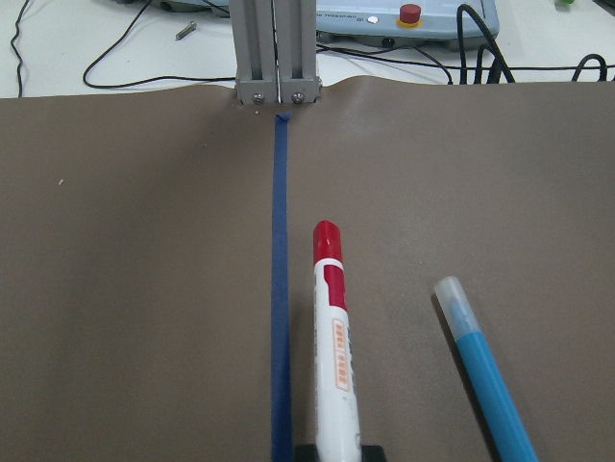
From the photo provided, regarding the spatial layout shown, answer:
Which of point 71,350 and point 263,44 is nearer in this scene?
point 71,350

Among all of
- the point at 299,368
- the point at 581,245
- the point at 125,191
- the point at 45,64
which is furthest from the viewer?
the point at 45,64

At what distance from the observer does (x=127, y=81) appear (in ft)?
1.981

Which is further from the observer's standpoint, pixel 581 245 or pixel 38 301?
pixel 581 245

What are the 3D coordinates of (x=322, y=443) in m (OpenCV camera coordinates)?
(0.005, 0.067, 0.141)

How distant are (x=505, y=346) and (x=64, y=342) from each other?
245 mm

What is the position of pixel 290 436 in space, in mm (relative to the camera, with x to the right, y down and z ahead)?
(-8, 99, 216)

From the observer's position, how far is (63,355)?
0.244 metres

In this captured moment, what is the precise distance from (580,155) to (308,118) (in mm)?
214

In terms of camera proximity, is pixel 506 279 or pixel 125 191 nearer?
pixel 506 279

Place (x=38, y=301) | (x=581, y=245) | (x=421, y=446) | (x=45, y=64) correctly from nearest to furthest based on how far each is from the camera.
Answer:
(x=421, y=446) → (x=38, y=301) → (x=581, y=245) → (x=45, y=64)

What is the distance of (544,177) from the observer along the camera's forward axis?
327 millimetres

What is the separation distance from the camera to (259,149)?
1.142 ft

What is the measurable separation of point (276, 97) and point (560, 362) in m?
0.277

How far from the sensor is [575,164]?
33.6 cm

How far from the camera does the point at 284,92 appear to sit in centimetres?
36.8

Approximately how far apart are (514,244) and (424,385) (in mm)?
118

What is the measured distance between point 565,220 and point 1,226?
0.383 m

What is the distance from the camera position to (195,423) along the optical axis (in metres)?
0.220

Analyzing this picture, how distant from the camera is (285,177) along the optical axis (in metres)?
0.329

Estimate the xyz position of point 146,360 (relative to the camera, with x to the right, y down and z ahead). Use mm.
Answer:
(-87, 69, 242)

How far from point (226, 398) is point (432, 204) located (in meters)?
0.186

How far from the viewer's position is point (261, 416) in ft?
0.729
